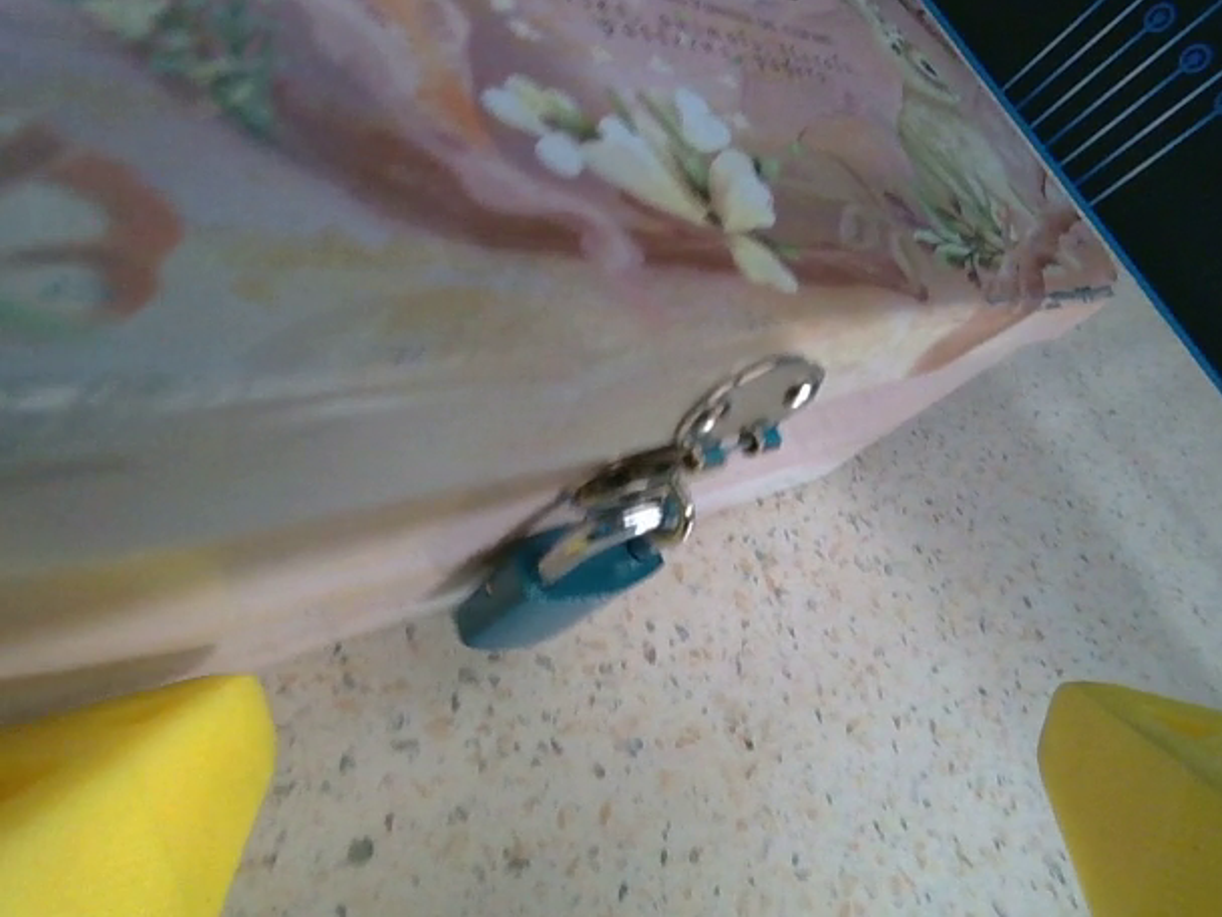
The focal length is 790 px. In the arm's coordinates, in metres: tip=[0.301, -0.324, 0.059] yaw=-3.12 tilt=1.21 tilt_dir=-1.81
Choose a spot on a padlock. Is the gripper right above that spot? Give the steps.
Padlock: pixel (547, 592)
Where the gripper would land: (488, 798)
Gap right in the image ≈ -0.011 m (measured parallel to the ground, though from here the point appears right of the landing spot)
Gap up in the image ≈ 0.019 m
Image right, in the arm's axes = (cos(yaw), sin(yaw)) = (cos(-3.12), sin(-3.12)) = (-1.000, -0.022)
Image up, in the arm's axes = (-sin(yaw), cos(yaw)) = (0.022, -1.000)
Move = gap right * image right + gap up * image up = -0.011 * (-1.000, -0.022) + 0.019 * (0.022, -1.000) = (0.011, -0.019) m
Goal = tip + move = (0.301, -0.324) + (0.011, -0.019) = (0.312, -0.343) m
Length of the move = sqrt(0.011^2 + (-0.019)^2) = 0.022 m
Lined up (within 0.02 m)? 0.022 >= 0.02, so no
